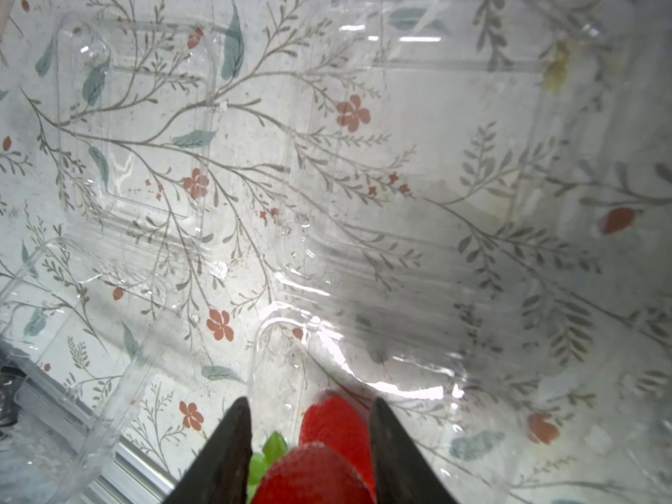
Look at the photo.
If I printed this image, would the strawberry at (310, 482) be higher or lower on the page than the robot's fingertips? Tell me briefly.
In the image, the strawberry at (310, 482) appears lower than the robot's fingertips.

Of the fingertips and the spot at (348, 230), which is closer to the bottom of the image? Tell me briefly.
The fingertips are closer to the bottom edge than the spot at (348, 230).

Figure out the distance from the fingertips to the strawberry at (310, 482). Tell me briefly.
The fingertips are 2.3 centimetres from the strawberry at (310, 482).

